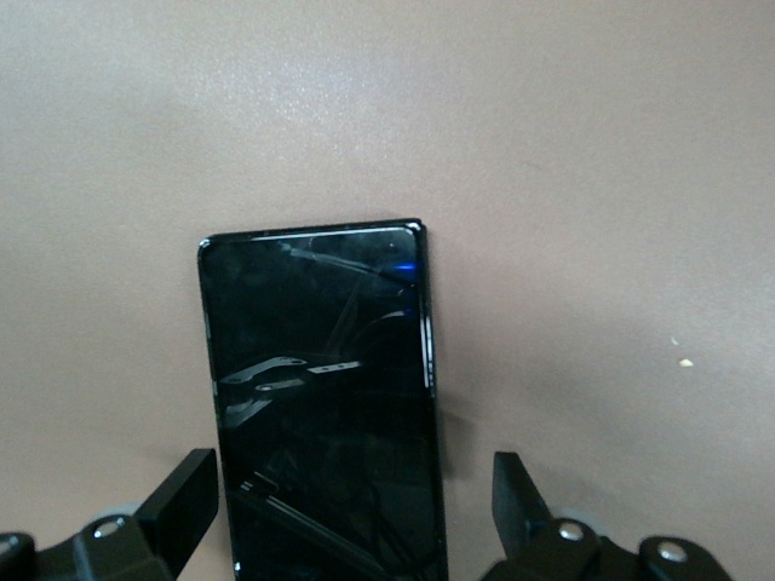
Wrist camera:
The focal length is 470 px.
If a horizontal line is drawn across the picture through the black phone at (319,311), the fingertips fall below it.
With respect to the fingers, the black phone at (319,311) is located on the left.
